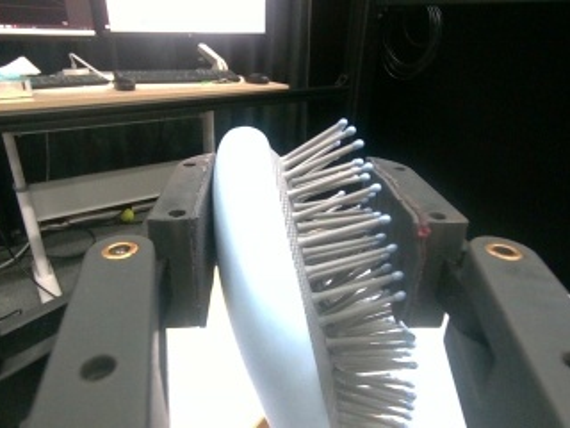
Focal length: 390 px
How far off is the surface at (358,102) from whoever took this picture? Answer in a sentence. The surface at (358,102) is at a depth of 139 cm.
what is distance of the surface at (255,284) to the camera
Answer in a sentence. From where the picture was taken, the surface at (255,284) is about 8 cm away.
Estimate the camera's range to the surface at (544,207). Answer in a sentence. In this image, the depth of the surface at (544,207) is roughly 108 cm.
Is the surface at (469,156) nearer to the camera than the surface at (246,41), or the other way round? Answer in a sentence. Of the surface at (246,41) and the surface at (469,156), the one in front from the camera's view is the surface at (469,156).
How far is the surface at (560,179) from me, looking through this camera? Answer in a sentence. Looking through the camera, the surface at (560,179) is about 103 cm away.
